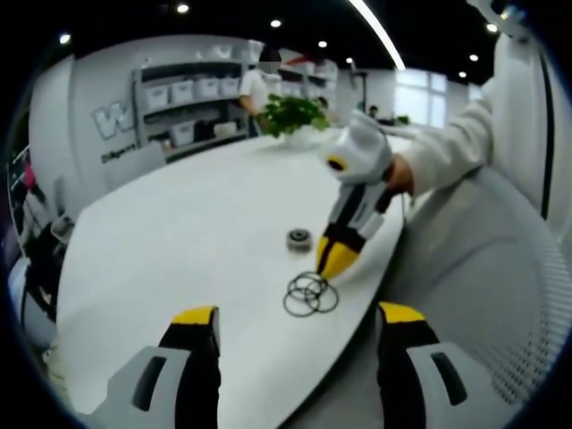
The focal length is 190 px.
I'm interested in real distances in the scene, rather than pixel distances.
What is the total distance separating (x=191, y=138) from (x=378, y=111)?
4.501 metres

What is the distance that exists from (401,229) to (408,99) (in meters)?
5.135

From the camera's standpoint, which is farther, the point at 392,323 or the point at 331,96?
the point at 331,96

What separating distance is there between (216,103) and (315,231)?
2.985 m

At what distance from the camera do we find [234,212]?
41.2 cm

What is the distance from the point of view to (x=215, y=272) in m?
0.265

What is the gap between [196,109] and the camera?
7.143ft

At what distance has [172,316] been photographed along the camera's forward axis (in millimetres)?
192

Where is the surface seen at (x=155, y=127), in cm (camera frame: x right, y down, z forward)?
(-183.8, -122.1, 181.3)

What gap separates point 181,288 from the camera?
0.234 m

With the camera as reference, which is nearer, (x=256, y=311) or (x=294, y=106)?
(x=256, y=311)

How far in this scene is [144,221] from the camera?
0.396 m

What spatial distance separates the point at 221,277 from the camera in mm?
256

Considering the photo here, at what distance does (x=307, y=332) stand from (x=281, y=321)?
3.4cm

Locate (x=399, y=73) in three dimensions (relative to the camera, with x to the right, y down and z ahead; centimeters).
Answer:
(276.1, -376.1, 324.2)

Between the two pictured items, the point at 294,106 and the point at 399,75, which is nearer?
the point at 294,106

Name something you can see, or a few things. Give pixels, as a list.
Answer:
- tangled black rubber rings (310, 296)

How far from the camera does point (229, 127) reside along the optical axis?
7.644ft
